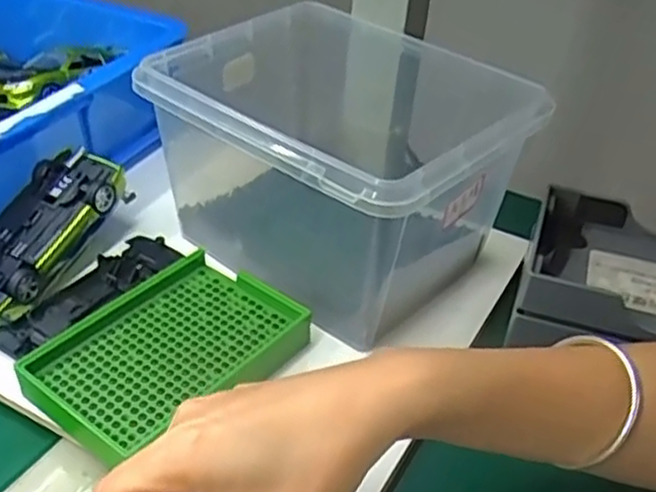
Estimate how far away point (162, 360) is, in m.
0.392
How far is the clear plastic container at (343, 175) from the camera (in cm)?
45.6
